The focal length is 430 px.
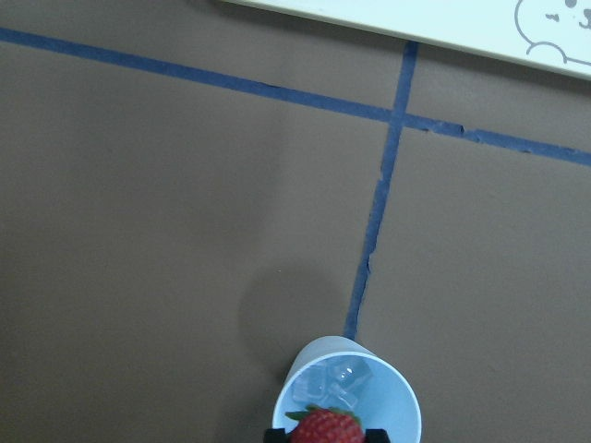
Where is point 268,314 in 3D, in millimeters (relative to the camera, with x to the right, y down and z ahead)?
(-20, 65, 307)

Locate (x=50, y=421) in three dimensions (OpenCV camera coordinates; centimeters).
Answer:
(-17.4, 14.0, 30.2)

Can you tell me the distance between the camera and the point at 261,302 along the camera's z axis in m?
0.308

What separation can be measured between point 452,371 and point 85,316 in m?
0.266

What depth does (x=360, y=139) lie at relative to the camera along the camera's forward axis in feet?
1.022

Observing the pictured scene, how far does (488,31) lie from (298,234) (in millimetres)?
203

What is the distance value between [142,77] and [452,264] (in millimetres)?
261

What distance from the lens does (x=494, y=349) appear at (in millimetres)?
310

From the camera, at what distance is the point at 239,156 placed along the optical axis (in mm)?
310

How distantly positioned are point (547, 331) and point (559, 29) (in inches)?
8.73

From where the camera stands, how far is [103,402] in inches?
11.95

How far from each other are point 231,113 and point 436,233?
0.563 feet

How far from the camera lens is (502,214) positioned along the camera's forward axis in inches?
12.29

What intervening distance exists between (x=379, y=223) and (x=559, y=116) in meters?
0.155

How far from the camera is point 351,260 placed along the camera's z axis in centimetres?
30.9

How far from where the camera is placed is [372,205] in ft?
1.019

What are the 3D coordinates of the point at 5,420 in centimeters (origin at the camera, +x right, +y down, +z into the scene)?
(-20.6, 13.9, 30.2)

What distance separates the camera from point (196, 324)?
0.306m
